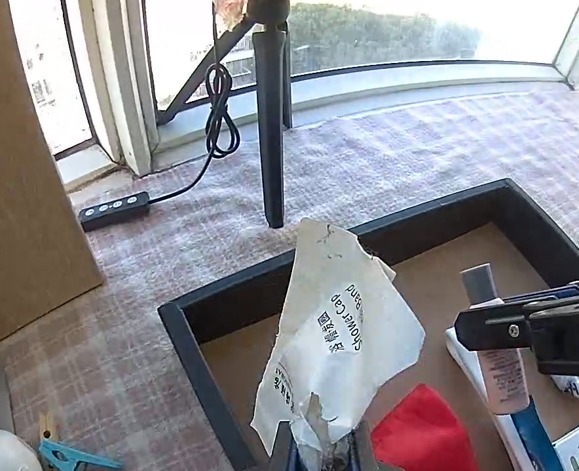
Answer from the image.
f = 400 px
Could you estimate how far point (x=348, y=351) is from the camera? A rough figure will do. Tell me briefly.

Roughly 95 mm.

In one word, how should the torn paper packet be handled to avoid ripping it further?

Gently.

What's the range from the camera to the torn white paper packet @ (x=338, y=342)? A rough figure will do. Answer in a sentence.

It's 97 mm away.

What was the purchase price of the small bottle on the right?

The price of the bottle cannot be determined from the photo.

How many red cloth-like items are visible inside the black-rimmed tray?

Only one.

